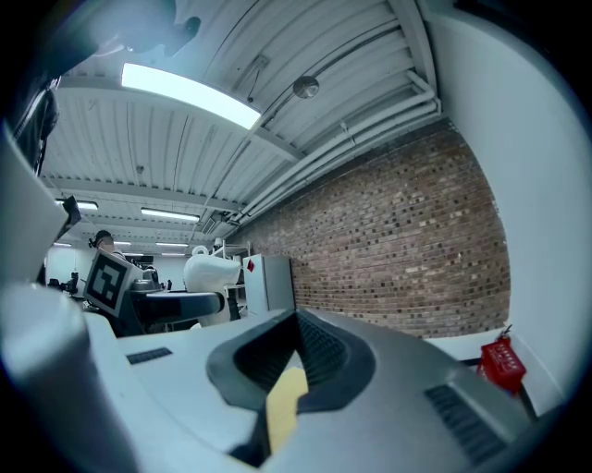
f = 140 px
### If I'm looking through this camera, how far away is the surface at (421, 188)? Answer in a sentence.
The range from the camera to the surface at (421, 188) is 3.5 ft.

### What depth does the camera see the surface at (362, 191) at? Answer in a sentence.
The distance from the camera to the surface at (362, 191) is 4.9 ft.

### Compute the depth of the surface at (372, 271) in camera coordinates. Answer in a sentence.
The surface at (372, 271) has a depth from the camera of 4.5 ft.

